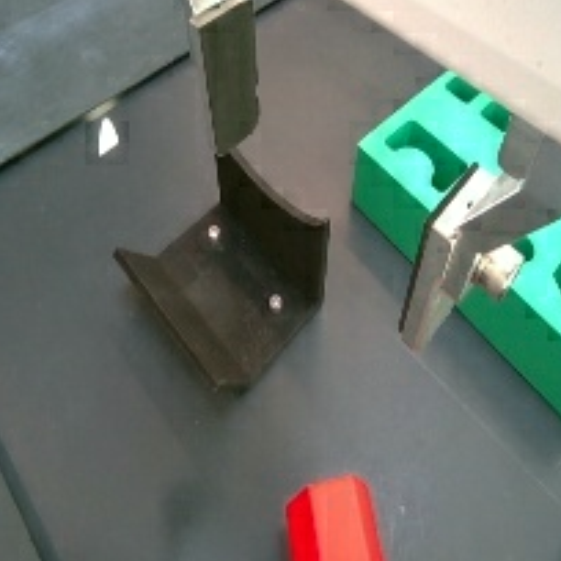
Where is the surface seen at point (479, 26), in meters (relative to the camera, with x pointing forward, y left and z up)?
(0.068, -0.032, 0.031)

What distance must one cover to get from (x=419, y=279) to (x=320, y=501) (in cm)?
14.3

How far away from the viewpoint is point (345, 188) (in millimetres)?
403

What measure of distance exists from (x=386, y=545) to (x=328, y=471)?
49mm

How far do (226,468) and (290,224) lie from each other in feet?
0.441

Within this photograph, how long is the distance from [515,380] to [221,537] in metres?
0.226

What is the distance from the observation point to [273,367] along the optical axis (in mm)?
317

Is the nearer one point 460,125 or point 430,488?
point 430,488

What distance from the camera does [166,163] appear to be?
1.375 ft

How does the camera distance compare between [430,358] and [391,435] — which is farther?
[430,358]

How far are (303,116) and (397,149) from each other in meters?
0.114

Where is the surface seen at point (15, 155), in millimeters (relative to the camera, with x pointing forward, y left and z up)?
(416, 251, 89)

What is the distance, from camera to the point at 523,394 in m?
0.303

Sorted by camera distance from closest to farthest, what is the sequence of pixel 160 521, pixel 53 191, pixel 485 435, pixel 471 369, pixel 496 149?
pixel 160 521
pixel 485 435
pixel 471 369
pixel 496 149
pixel 53 191

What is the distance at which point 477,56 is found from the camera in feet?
0.230

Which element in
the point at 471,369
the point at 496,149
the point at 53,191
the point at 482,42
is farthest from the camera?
the point at 53,191

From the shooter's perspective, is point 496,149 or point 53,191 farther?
point 53,191

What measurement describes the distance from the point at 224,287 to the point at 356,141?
18.7 cm

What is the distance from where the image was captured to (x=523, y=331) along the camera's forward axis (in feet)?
0.960

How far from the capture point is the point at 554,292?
0.933 feet

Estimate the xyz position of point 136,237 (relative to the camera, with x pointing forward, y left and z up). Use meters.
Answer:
(0.376, 0.124, 0.027)

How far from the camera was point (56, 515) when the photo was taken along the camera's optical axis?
27.1 centimetres

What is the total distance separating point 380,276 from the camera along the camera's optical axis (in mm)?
354
